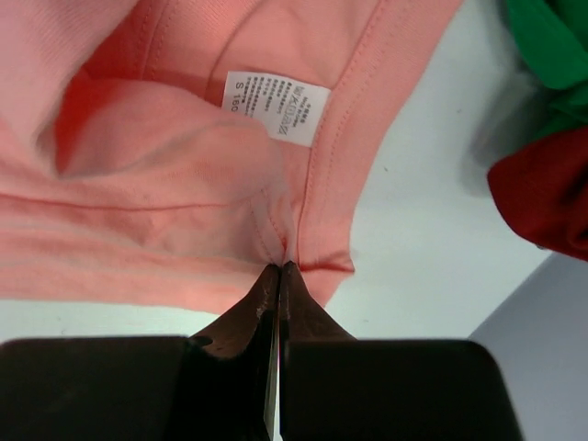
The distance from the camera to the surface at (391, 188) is 7 inches.
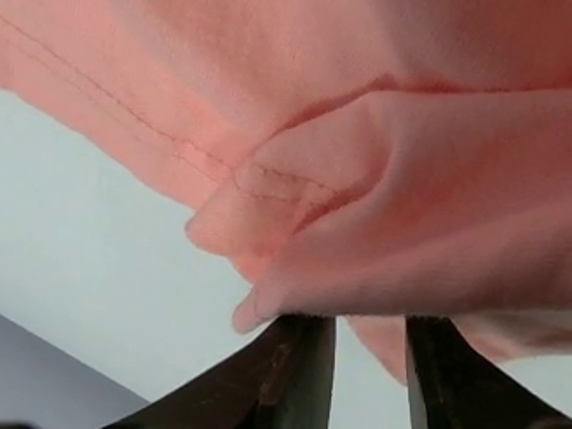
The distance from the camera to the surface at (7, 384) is 16 inches.
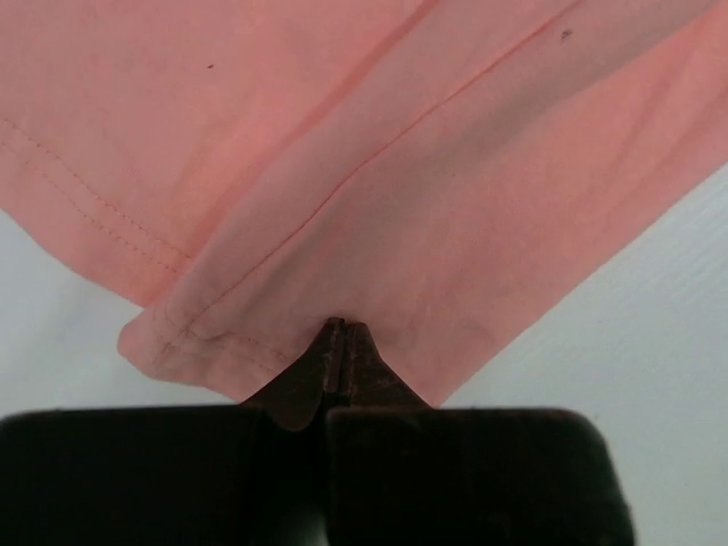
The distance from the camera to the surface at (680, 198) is 5 inches.
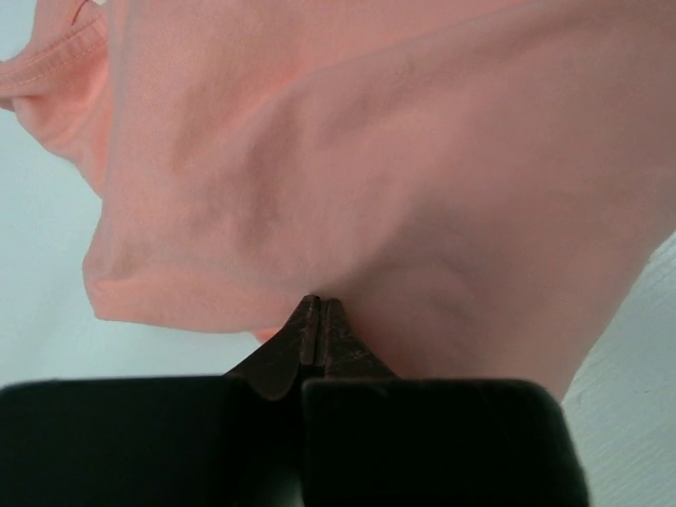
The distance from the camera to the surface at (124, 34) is 6 inches.
